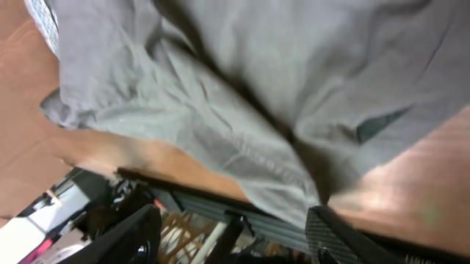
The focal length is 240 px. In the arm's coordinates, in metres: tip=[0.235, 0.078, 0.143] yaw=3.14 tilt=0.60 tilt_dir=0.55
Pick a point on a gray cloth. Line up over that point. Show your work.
Gray cloth: at (247, 80)
Where the gripper would land: (318, 81)
Offset right in the image ≈ -0.057 m
Offset up in the image ≈ -0.015 m
Image right, in the arm's axes = (cos(yaw), sin(yaw)) = (cos(3.14), sin(3.14)) = (-1.000, 0.002)
Image up, in the arm's axes = (-sin(yaw), cos(yaw)) = (-0.002, -1.000)
Move = offset right × image right + offset up × image up = -0.057 × (-1.000, 0.002) + (-0.015) × (-0.002, -1.000) = (0.057, 0.015) m
New position = tip + move = (0.235, 0.078) + (0.057, 0.015) = (0.292, 0.093) m
Length of the move = √(0.057² + 0.015²) = 0.059 m
Lined up before moving (within 0.02 m)? 0.059 ≥ 0.02, so no
